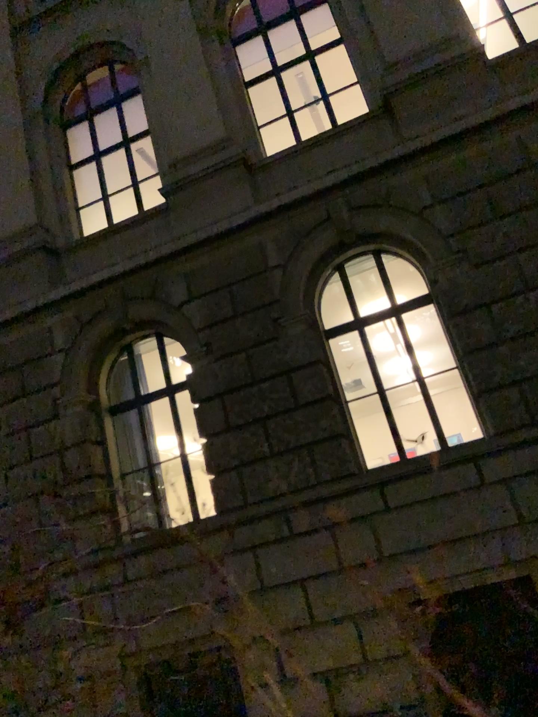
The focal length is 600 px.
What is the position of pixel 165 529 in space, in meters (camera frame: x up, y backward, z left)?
(-0.40, -1.35, 0.23)

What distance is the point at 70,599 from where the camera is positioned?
1403 mm

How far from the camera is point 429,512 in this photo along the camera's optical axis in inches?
45.7

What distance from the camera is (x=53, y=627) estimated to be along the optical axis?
1.39 m

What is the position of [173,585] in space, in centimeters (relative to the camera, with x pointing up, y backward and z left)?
(-56, -143, 22)

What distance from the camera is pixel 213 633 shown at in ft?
4.72

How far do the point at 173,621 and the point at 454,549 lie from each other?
0.86m

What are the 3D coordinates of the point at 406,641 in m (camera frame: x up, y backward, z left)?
(-0.47, -0.96, -0.22)

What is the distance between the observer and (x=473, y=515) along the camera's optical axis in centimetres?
127

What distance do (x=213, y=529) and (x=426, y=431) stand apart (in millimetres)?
557

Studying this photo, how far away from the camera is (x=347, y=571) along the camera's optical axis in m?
1.16

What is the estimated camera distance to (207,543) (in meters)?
1.33

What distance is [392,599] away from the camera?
972 mm

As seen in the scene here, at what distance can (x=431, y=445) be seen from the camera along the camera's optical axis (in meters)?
1.48
